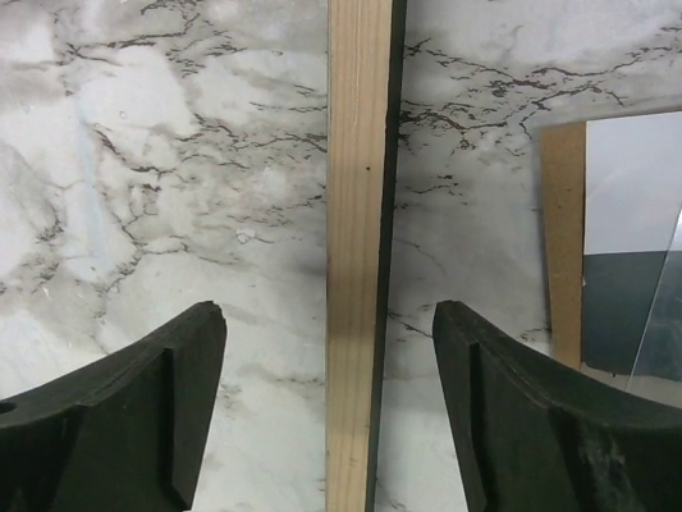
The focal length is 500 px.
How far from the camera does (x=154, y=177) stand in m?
0.17

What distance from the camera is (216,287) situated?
7.37 inches

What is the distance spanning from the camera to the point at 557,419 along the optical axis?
6.6 cm

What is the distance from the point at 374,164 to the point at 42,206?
140 mm

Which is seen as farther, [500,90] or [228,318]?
[228,318]

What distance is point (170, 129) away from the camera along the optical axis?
16.5 cm

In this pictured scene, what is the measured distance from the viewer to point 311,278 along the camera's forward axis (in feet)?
0.57

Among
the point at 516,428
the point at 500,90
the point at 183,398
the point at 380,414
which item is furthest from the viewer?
the point at 380,414

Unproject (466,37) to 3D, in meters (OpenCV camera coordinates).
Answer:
(0.033, -0.057, 0.130)

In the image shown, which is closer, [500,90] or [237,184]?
[500,90]

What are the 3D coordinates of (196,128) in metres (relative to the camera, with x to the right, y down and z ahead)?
(-0.047, -0.041, 0.162)

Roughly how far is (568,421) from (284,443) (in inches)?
6.64

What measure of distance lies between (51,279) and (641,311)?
0.22 metres

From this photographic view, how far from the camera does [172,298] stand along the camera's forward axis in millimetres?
195

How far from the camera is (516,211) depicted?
0.14 meters

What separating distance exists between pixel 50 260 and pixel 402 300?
14.4cm

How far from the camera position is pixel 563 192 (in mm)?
135

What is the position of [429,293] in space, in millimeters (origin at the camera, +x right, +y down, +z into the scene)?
(29, 12, 164)

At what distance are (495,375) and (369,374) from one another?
0.07m

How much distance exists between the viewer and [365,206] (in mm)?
135

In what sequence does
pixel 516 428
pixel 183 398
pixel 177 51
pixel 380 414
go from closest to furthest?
pixel 516 428
pixel 183 398
pixel 177 51
pixel 380 414

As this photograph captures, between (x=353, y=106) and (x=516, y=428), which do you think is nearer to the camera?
(x=516, y=428)
